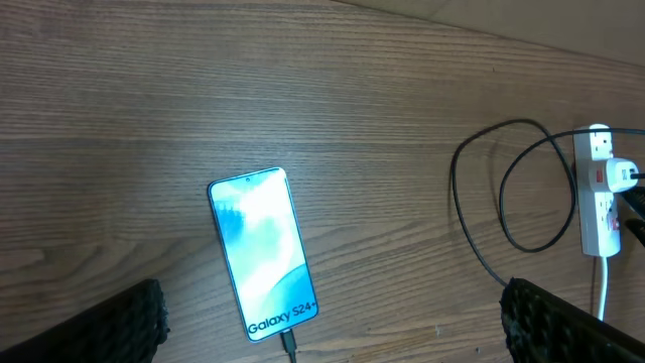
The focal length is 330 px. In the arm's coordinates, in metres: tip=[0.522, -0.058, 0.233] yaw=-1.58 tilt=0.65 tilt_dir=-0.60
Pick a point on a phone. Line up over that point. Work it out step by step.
Phone: at (252, 203)
Going straight down, the gripper lands at: (225, 233)
Error right in the picture ≈ 0.025 m
Error up in the picture ≈ 0.029 m
Picture right, in the arm's axes = (cos(yaw), sin(yaw)) = (cos(-1.58), sin(-1.58)) = (-0.009, -1.000)
Picture up, in the arm's axes = (-sin(yaw), cos(yaw)) = (1.000, -0.009)
Move = error right · picture right + error up · picture up = 0.025 · (-0.009, -1.000) + 0.029 · (1.000, -0.009) = (0.029, -0.025) m
Goal = tip + move = (0.522, -0.058) + (0.029, -0.025) = (0.551, -0.083) m
Distance to move = √(0.029² + (-0.025)²) = 0.038 m
Lined up before moving (within 0.02 m)? 0.038 ≥ 0.02, so no
